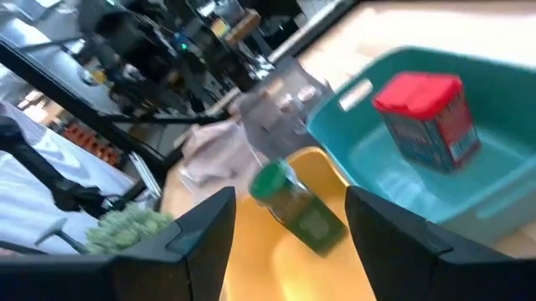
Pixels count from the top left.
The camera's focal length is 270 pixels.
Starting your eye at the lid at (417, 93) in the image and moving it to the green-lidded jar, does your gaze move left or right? left
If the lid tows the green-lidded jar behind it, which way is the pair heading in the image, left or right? right
